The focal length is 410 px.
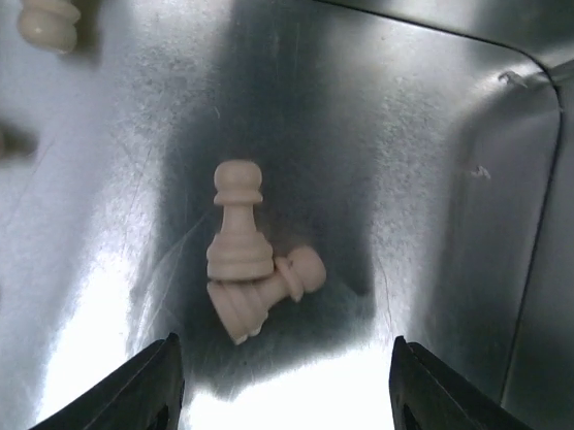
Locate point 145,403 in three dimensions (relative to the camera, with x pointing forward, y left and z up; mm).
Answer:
(71, 25, -34)

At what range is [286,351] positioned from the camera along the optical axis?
11.0cm

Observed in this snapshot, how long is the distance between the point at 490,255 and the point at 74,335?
115 millimetres

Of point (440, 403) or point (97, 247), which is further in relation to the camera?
point (97, 247)

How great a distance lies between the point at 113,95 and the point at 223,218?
4.2cm

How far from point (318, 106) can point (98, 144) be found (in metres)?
0.057

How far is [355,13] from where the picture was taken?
0.103m

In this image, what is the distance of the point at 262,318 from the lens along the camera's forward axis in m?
0.096

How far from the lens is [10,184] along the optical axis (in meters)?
0.100

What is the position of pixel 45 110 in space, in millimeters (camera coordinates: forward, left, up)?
(99, 59, 26)

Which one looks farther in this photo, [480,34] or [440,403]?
[480,34]

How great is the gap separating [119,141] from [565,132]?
0.118m

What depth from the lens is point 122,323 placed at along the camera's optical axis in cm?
10.5

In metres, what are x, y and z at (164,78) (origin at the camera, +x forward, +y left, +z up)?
(0.101, 0.031, 0.034)

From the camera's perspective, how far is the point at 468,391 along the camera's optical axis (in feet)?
0.215

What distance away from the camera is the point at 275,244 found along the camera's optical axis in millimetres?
106

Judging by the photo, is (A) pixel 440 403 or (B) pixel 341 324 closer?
(A) pixel 440 403

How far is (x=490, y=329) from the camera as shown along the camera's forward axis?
115 mm

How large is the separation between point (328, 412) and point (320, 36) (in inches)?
3.99

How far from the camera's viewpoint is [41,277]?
0.338ft
